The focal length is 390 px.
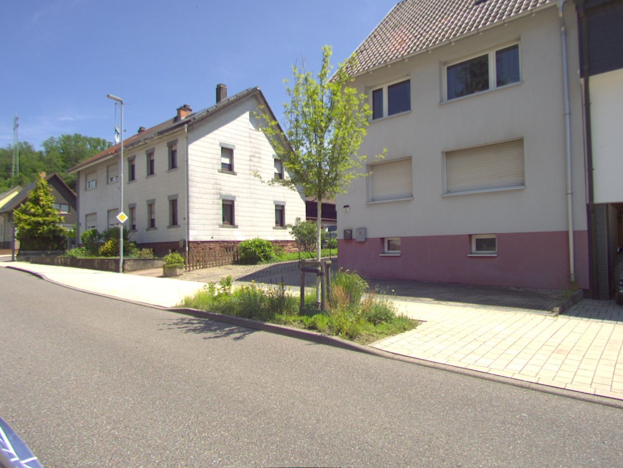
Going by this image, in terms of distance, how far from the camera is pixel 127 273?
717 inches

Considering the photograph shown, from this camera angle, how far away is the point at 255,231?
23854mm

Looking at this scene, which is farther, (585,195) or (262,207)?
(262,207)

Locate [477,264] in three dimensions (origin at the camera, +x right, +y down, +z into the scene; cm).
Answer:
(464, 82, 1095)

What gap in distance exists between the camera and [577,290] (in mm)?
9426

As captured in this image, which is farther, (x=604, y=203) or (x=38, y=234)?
(x=38, y=234)

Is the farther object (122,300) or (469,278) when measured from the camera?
(469,278)

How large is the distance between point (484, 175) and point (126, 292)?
1090 cm

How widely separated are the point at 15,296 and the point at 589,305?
1476 centimetres

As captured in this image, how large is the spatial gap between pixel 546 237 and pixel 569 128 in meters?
2.64

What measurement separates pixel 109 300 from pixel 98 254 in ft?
49.8

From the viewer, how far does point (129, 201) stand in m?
24.9

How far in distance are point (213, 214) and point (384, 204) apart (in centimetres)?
1172

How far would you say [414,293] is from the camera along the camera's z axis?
10166mm

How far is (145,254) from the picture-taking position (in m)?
20.1

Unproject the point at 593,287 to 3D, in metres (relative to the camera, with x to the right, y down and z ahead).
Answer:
(6.71, 1.23, 9.36)

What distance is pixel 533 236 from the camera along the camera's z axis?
10078mm

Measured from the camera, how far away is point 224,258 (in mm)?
18629

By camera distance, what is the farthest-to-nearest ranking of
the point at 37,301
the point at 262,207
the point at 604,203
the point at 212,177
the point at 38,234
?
1. the point at 38,234
2. the point at 262,207
3. the point at 212,177
4. the point at 37,301
5. the point at 604,203

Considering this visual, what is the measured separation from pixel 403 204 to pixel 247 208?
1292 cm

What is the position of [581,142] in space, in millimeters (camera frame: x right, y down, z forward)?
(6515, -2135, 9471)

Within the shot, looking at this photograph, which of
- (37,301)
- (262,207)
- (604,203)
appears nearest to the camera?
(604,203)

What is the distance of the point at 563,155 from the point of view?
9705mm
